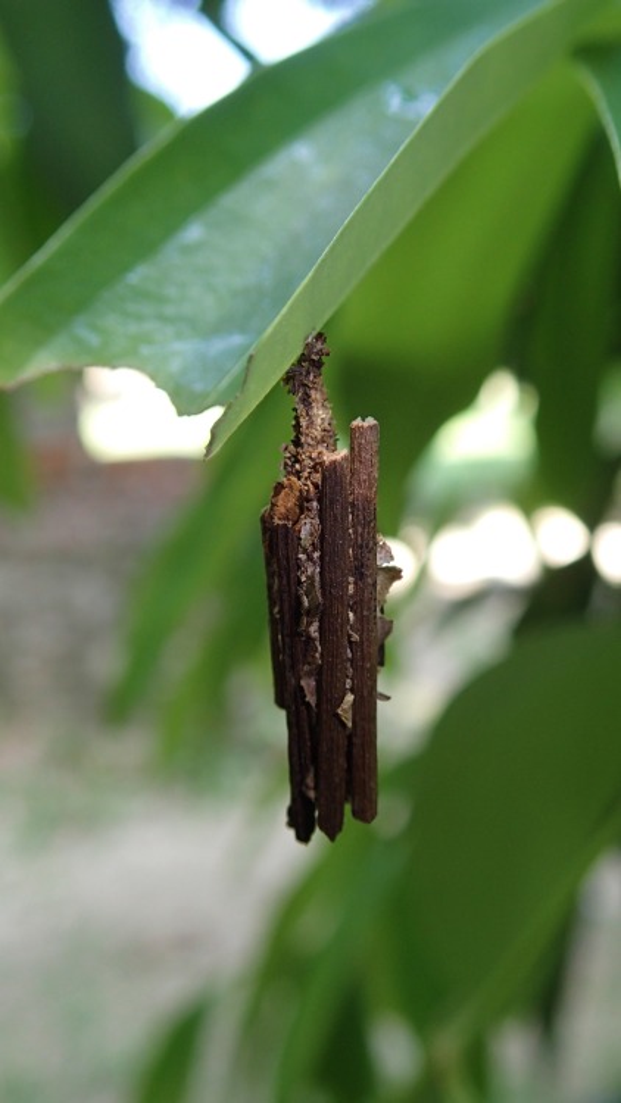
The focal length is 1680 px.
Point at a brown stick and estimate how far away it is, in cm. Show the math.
Pixel: (362, 612)
Endpoints: (362, 421), (365, 821)
Span in pixels = √((365 − 362)² + (821 − 421)²) = 400 px
Actual span ≈ 2.7 cm
Depth = focal length × actual span ÷ span in pixels = 1680 × 2.7 ÷ 400 = 11.3 cm
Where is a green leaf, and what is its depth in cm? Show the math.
Pixel: (443, 290)
Endpoints: (381, 519), (571, 69)
Span in pixels = √((571 − 381)² + (519 − 69)²) = 488 px
Actual span ≈ 5.0 cm
Depth = focal length × actual span ÷ span in pixels = 1680 × 5.0 ÷ 488 = 17.2 cm
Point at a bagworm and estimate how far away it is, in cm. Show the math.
Pixel: (327, 608)
Endpoints: (318, 334), (331, 837)
Span in pixels = √((331 − 318)² + (837 − 334)²) = 503 px
Actual span ≈ 3.3 cm
Depth = focal length × actual span ÷ span in pixels = 1680 × 3.3 ÷ 503 = 11.0 cm
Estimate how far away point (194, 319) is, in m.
0.11
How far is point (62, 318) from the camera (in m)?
0.12
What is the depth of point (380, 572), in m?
0.11
